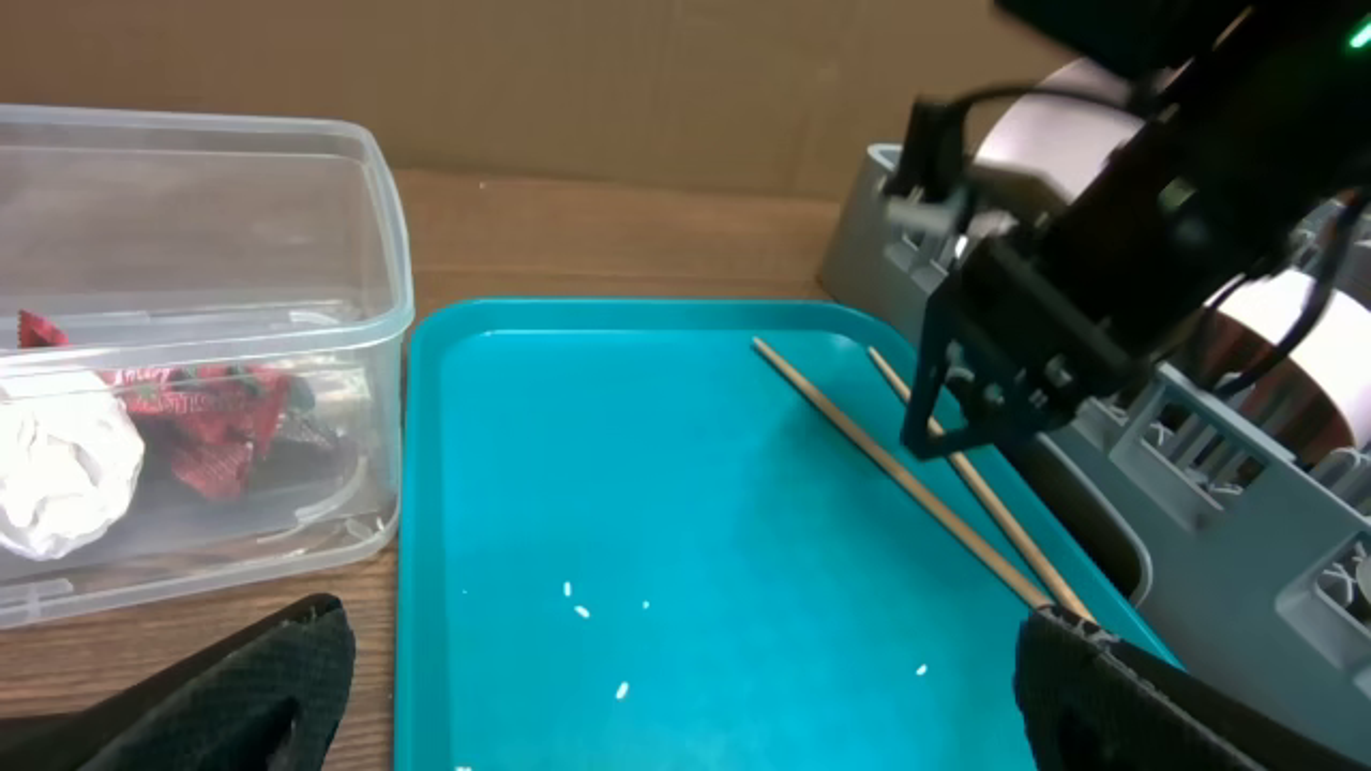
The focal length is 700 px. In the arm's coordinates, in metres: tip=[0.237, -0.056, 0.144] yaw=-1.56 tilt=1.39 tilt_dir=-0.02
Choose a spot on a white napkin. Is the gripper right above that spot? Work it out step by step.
White napkin: at (69, 435)
Where the gripper would land: below the image
Gap right in the image ≈ -0.184 m
Gap up in the image ≈ 0.112 m
Image right, in the arm's axes = (cos(yaw), sin(yaw)) = (cos(-1.56), sin(-1.56)) = (0.011, -1.000)
Image up, in the arm's axes = (-sin(yaw), cos(yaw)) = (1.000, 0.011)
Move = gap right × image right + gap up × image up = -0.184 × (0.011, -1.000) + 0.112 × (1.000, 0.011) = (0.110, 0.185) m
Goal = tip + move = (0.237, -0.056) + (0.110, 0.185) = (0.347, 0.129) m
Length of the move = √(0.110² + 0.185²) = 0.215 m
Lined up (within 0.02 m)? 0.215 ≥ 0.02, so no
